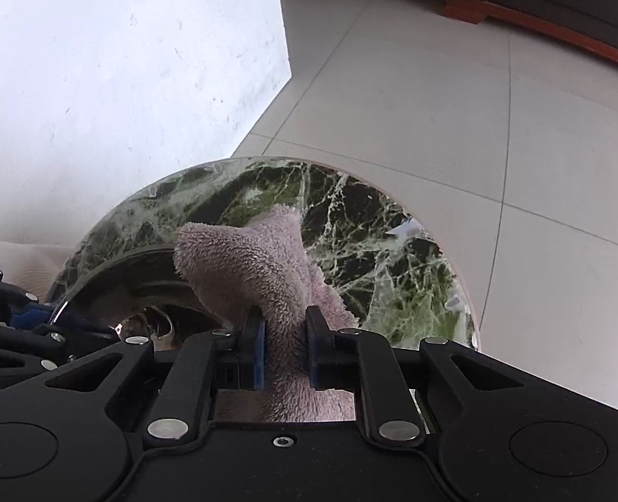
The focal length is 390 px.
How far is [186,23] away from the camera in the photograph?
25.93 inches

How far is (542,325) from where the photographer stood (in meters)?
0.733

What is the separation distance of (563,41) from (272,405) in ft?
6.151

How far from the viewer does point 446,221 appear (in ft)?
2.883

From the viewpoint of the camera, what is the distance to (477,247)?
0.839 meters

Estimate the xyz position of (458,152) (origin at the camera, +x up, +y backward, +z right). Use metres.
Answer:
(0.261, -0.986, 0.410)

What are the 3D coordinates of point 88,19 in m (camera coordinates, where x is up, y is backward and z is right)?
(0.351, -0.450, -0.335)

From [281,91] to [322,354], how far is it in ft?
3.846

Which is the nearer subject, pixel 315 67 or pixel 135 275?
pixel 135 275

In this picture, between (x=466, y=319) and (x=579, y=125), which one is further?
(x=579, y=125)

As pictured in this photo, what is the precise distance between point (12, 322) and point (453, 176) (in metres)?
0.972

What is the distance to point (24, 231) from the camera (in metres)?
0.490

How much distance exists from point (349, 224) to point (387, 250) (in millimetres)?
32

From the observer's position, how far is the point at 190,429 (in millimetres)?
56

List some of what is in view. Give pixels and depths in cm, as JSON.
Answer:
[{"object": "table", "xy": [381, 247], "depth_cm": 25.3}, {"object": "bowl", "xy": [130, 278], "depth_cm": 17.8}]

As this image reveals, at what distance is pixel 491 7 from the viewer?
1.247 meters

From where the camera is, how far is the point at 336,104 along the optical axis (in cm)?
110.3

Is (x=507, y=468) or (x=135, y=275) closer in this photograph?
(x=507, y=468)
